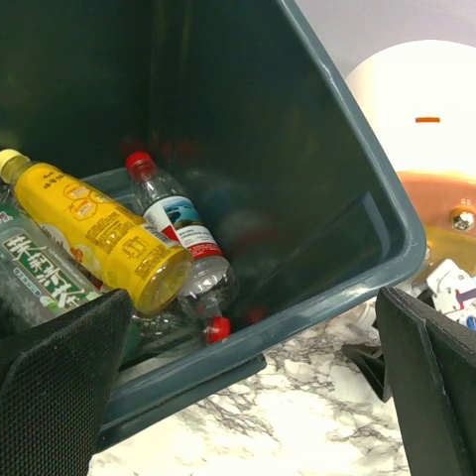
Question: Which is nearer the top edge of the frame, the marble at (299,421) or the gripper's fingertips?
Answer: The gripper's fingertips.

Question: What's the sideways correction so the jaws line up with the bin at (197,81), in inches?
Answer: Left 2.2 inches.

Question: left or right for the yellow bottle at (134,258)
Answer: Left.

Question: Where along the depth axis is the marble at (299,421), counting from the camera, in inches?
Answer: 19.5 inches.

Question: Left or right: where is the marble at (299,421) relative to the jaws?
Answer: Right.

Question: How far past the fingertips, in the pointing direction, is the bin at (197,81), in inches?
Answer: 10.4 inches.

